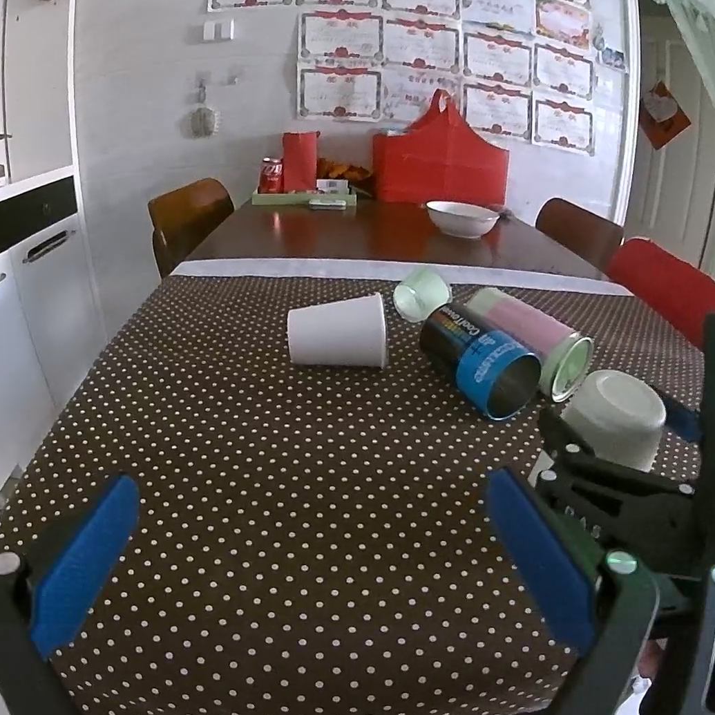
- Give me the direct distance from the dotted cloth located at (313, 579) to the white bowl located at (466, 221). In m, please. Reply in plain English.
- A string stretched from the dotted cloth located at (313, 579) to the white bowl located at (466, 221) would measure 0.825 meters.
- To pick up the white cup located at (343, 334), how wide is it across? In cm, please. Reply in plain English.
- In reality, the white cup located at (343, 334) is 5.9 centimeters wide.
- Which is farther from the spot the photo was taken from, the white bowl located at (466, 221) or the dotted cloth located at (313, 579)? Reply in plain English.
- Given the white bowl located at (466, 221) and the dotted cloth located at (313, 579), the farther one from the lens is the white bowl.
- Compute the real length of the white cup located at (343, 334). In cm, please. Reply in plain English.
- End to end, the white cup located at (343, 334) spans about 9.1 centimeters.
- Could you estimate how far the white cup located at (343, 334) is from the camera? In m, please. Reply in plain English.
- In this image, the depth of the white cup located at (343, 334) is roughly 0.384 meters.
